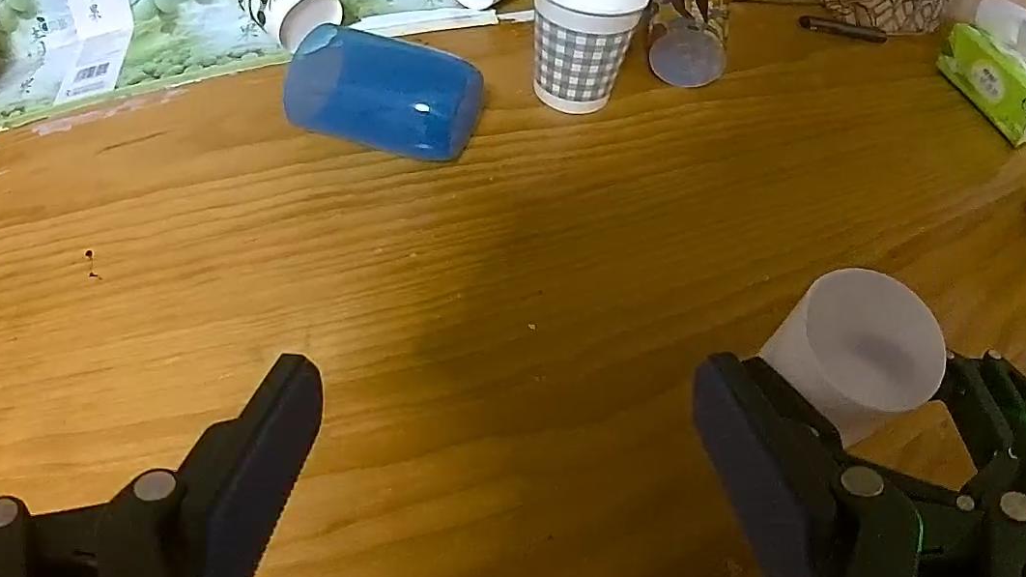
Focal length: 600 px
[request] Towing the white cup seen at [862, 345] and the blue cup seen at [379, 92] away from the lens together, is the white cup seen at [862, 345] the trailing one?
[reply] yes
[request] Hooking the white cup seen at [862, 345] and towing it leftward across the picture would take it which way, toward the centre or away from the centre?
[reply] toward the centre
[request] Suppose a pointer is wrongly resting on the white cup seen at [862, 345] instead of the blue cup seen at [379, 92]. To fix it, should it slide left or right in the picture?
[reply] left
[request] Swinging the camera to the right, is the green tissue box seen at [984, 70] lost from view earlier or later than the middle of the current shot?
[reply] later
